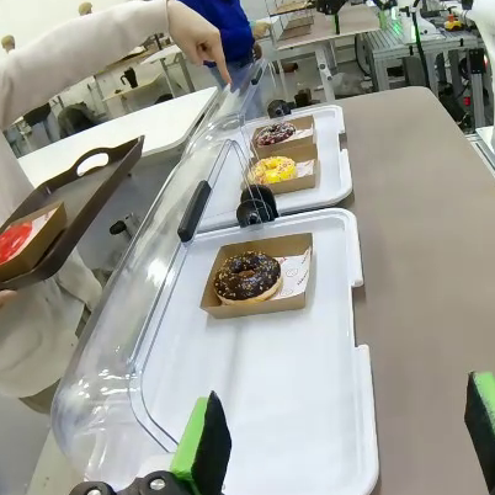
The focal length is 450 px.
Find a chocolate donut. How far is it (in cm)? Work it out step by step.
Location: (249, 276)
Endpoints: (214, 279), (279, 275)
Size in the image = √((279 - 214)² + (279 - 275)²) = 65 px
Actual size ≈ 9.0 cm
Depth = focal length × actual size / size in the image = 450 × 9.0 / 65 = 62.3 cm
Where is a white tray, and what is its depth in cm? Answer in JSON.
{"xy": [287, 373], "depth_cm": 48.4}
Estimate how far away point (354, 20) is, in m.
2.338
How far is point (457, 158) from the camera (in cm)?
76.9
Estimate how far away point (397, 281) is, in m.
0.561
